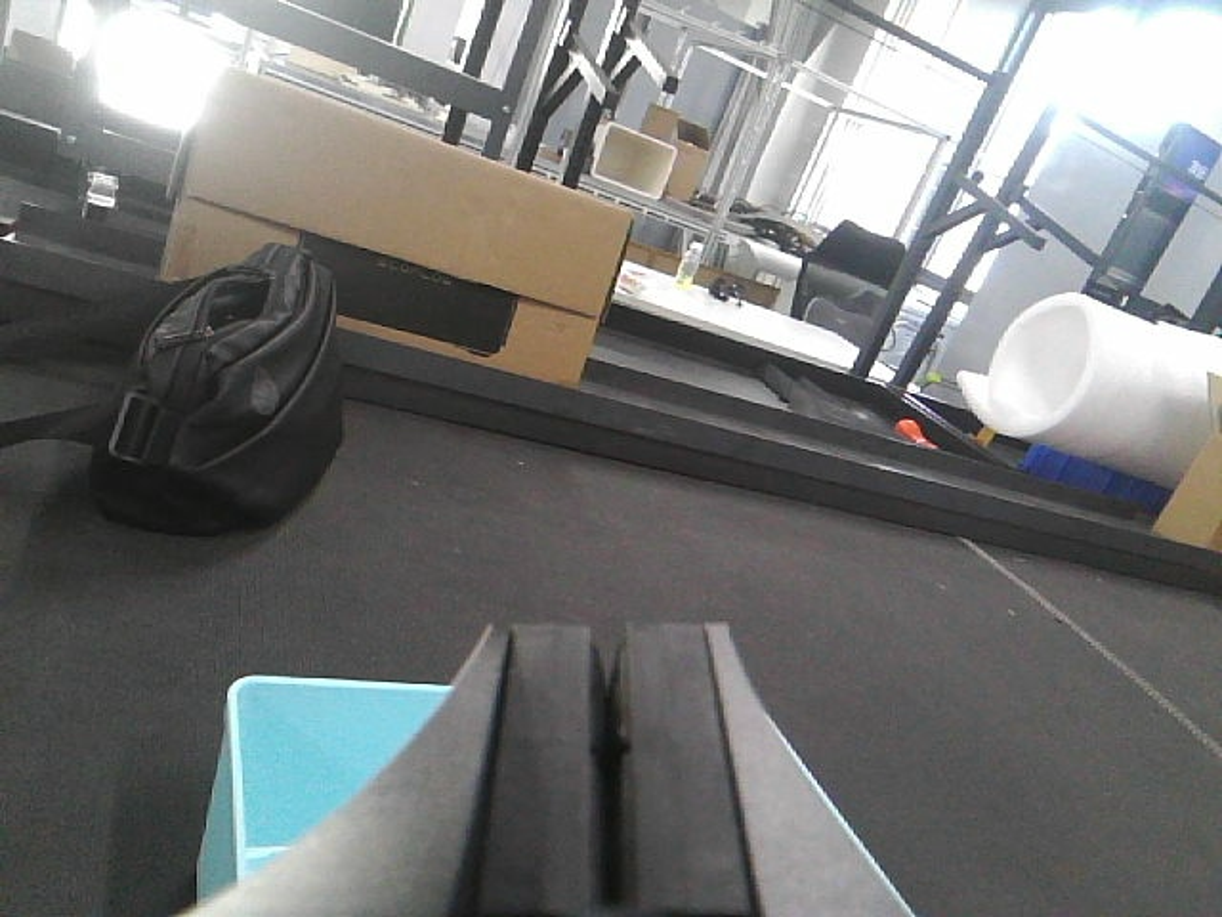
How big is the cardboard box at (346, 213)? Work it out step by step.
True size ≈ 50.7 cm
Opposite edges: (185, 169), (612, 288)
Size in pixels = √((612 − 185)² + (288 − 169)²) = 443 px
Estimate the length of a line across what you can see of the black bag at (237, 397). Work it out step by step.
True size ≈ 21.9 cm
Opposite edges: (98, 502), (333, 326)
Size in pixels = √((333 − 98)² + (502 − 326)²) = 294 px
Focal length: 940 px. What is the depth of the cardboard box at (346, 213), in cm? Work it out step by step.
Distance = focal length × true size ÷ size in pixels = 940 × 50.7 ÷ 443 = 107.6 cm
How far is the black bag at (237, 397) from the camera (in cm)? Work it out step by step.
Distance = focal length × true size ÷ size in pixels = 940 × 21.9 ÷ 294 = 70.0 cm
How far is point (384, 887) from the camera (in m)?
0.07
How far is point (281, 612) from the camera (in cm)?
67.4
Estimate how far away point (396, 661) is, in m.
0.66
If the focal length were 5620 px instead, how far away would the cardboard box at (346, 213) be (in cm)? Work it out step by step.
Distance = focal length × true size ÷ size in pixels = 5620 × 50.7 ÷ 443 = 643.2 cm
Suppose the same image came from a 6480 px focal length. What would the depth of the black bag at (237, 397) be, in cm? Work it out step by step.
Distance = focal length × true size ÷ size in pixels = 6480 × 21.9 ÷ 294 = 482.7 cm
